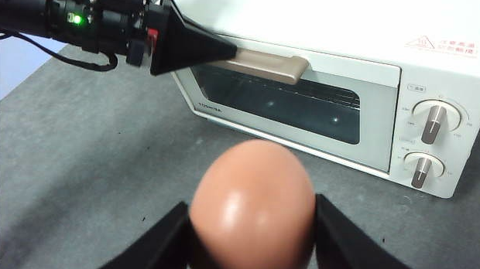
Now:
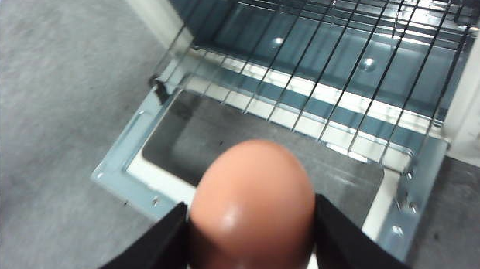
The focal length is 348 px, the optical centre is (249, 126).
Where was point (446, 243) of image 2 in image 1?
[391, 244]
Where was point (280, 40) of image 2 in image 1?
[272, 102]
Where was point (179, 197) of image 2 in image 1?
hidden
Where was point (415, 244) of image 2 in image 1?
hidden
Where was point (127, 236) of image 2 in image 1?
hidden
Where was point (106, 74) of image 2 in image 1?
[132, 123]
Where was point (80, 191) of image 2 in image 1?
[104, 211]
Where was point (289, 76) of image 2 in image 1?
[280, 123]
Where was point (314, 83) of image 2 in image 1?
[297, 128]
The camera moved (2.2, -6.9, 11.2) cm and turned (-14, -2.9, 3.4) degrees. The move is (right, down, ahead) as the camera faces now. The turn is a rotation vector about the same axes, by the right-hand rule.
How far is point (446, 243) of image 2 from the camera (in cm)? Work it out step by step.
Same point in image 1: (391, 244)
Lens distortion: small
Without the rotation = (391, 244) rotated by (14, 2.9, -3.4) degrees = (409, 148)
Parallax in y = 148 - 243 = -95 px
Pixels from centre = 148 - 126 = 22 px
Depth = (focal length × move down - pixels from centre × move ahead) / parallax = (348 × (-6.9) - 22 × 11.2) / (-95) = (-2401.2 - 246.4) / (-95) = -2647.6 / (-95) = 27.9 cm
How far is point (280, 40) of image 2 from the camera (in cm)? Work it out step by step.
Same point in image 1: (272, 102)
Lens distortion: small
Without the rotation = (272, 102) rotated by (14, 2.9, -3.4) degrees = (287, 11)
Parallax in y = 11 - 40 = -29 px
Pixels from centre = 11 - 126 = -115 px
Depth = (focal length × move down - pixels from centre × move ahead) / parallax = (348 × (-6.9) - (-115) × 11.2) / (-29) = (-2401.2 - (-1288)) / (-29) = -1113.2 / (-29) = 38.4 cm
